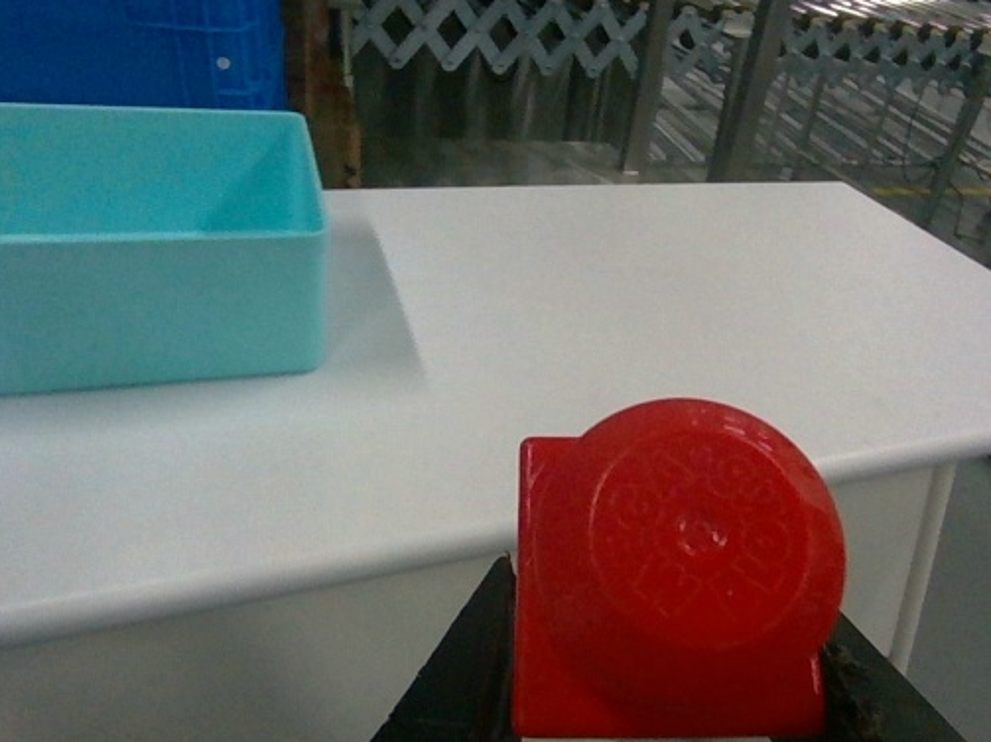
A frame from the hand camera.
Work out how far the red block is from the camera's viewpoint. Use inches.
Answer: 2.7
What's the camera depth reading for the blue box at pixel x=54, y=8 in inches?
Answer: 26.1
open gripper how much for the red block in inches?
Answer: 1.3
